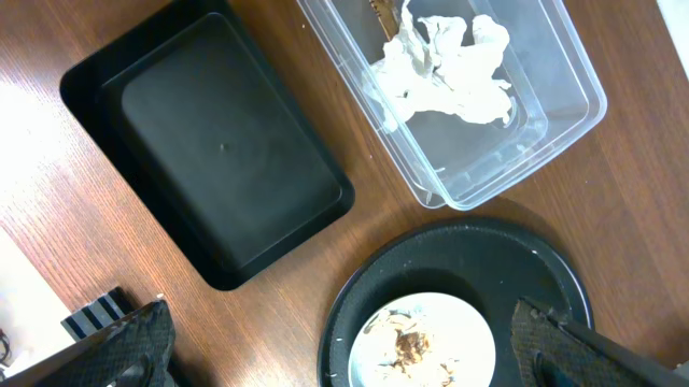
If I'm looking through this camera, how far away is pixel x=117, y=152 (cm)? It's 37.2 cm away.
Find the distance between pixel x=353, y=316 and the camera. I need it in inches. Close to 17.0 in.
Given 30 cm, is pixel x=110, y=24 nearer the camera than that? nope
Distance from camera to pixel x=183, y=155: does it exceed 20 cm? yep
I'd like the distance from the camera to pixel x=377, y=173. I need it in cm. 41.9 cm from the camera.
